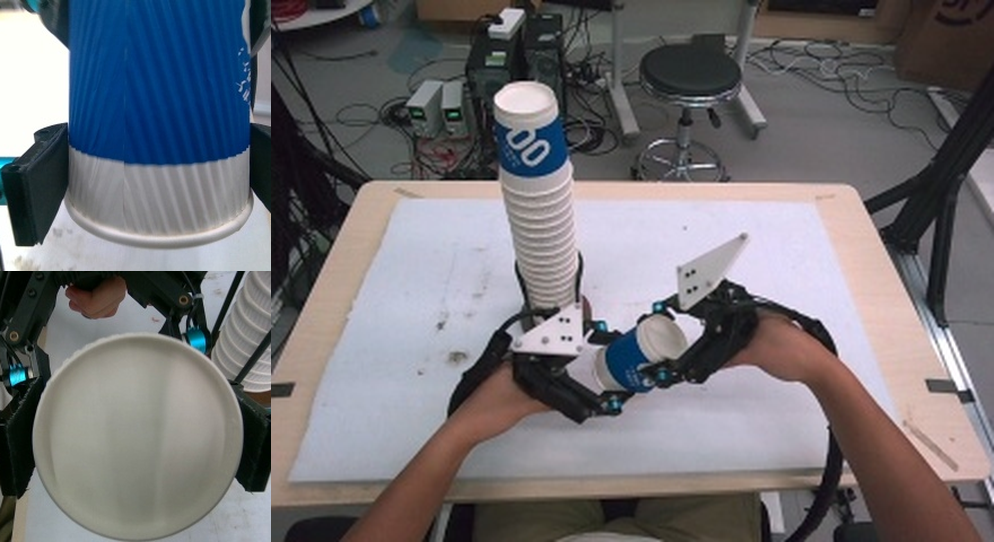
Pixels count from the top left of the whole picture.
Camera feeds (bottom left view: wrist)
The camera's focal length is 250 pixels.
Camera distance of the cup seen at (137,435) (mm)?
Approximately 81 millimetres.
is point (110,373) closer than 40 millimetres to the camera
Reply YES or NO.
NO.
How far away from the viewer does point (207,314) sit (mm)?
Approximately 345 millimetres.
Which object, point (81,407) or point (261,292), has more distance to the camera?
Point (261,292).
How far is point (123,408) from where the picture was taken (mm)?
Approximately 79 millimetres.
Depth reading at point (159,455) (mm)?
Approximately 83 millimetres.
